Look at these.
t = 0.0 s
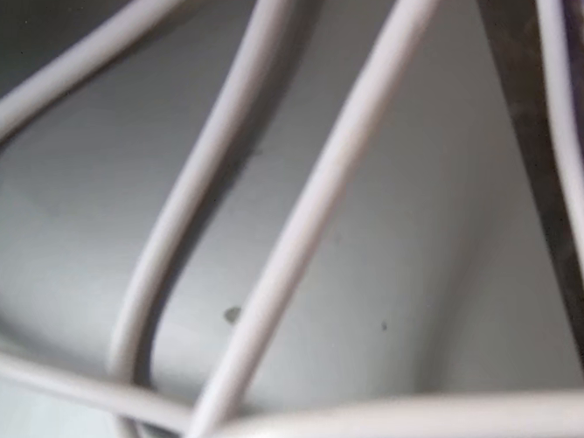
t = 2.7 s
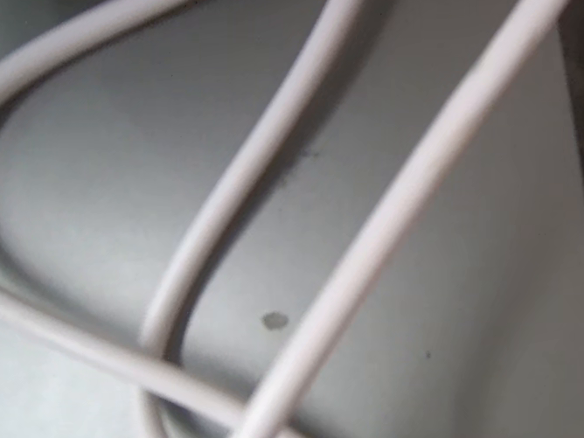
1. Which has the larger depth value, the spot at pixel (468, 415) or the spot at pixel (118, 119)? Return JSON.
{"answer": "spot at pixel (118, 119)"}
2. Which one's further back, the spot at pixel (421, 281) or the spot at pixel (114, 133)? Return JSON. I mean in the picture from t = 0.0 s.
{"answer": "spot at pixel (114, 133)"}
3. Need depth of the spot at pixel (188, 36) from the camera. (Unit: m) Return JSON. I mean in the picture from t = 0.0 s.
{"answer_m": 0.113}
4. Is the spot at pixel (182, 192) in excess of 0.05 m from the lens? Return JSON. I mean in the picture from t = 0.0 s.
{"answer": true}
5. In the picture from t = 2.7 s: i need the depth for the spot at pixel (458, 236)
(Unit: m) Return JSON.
{"answer_m": 0.088}
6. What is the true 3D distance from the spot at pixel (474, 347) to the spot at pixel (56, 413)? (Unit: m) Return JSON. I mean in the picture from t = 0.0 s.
{"answer_m": 0.068}
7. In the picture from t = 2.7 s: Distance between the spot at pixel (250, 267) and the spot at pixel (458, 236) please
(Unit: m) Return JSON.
{"answer_m": 0.032}
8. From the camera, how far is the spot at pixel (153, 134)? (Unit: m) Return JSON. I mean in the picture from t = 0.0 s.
{"answer_m": 0.110}
